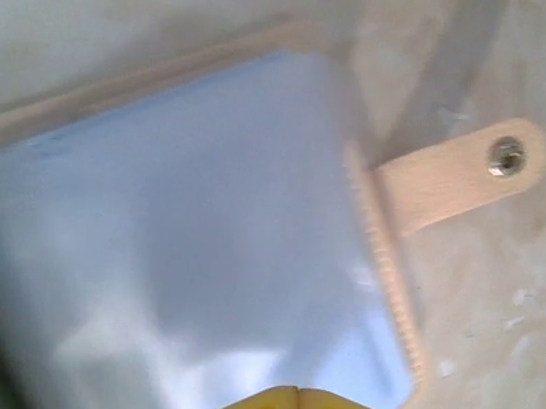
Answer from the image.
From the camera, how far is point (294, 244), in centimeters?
Somewhere near 12.2 cm.
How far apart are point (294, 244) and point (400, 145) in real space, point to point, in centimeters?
Looks like 5.2 cm.
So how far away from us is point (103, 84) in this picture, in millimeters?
Somewhere near 106 mm.
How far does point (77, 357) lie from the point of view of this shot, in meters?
About 0.096 m from the camera.
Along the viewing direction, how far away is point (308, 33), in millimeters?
About 137 mm from the camera.
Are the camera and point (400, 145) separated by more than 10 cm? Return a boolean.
true
